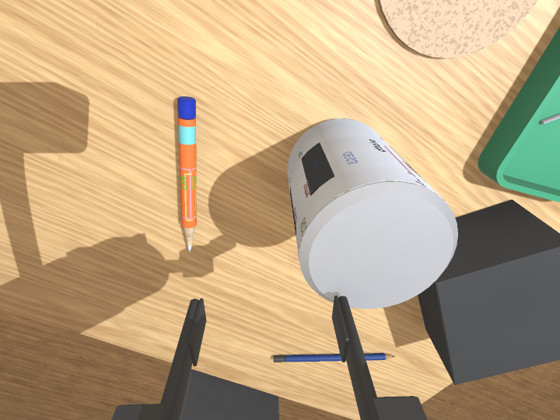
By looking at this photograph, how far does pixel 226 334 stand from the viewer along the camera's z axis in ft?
1.09

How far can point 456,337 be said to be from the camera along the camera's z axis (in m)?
0.25

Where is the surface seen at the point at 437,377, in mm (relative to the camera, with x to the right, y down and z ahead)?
(192, 204, 386)

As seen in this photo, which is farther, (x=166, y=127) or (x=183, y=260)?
(x=183, y=260)

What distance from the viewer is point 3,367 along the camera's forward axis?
1287mm

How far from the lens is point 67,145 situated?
22.5 centimetres

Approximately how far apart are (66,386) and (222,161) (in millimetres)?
1638

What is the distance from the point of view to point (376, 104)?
0.715ft

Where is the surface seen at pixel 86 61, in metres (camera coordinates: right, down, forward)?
(-0.121, -0.093, 0.198)

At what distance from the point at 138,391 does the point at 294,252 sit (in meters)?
1.50

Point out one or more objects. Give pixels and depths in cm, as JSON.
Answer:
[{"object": "marker", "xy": [187, 165], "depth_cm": 22.3}, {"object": "box", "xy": [496, 295], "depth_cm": 22.9}, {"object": "can", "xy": [365, 218], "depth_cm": 13.4}, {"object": "pen", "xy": [325, 357], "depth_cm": 34.9}]

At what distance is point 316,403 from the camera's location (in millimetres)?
405

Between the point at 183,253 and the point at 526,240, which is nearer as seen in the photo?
the point at 526,240

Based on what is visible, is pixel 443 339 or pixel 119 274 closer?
pixel 443 339

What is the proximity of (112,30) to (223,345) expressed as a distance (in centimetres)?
29.9

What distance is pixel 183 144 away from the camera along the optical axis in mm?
216

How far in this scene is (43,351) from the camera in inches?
49.01

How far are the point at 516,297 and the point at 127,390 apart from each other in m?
1.62
